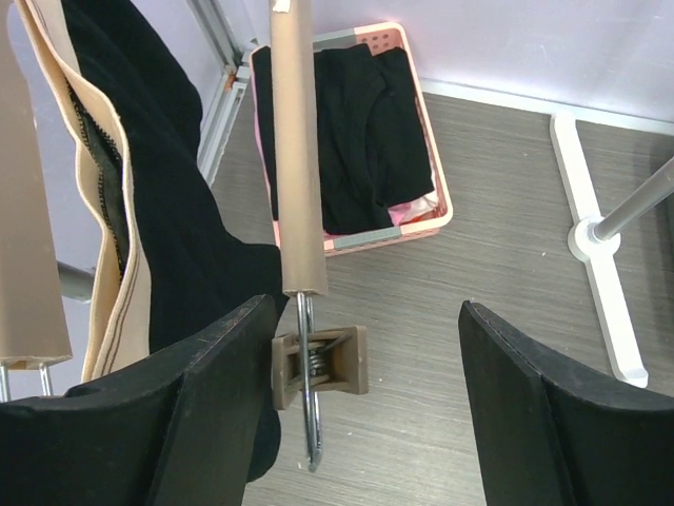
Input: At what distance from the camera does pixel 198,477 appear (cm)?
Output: Close to 8.7 cm.
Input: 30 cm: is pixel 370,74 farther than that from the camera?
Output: yep
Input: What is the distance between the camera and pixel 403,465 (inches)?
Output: I'd say 21.0 in.
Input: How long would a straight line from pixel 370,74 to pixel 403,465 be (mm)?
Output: 484 mm
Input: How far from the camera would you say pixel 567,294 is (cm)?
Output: Somewhere near 56.5 cm.
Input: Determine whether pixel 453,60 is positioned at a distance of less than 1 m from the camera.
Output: yep
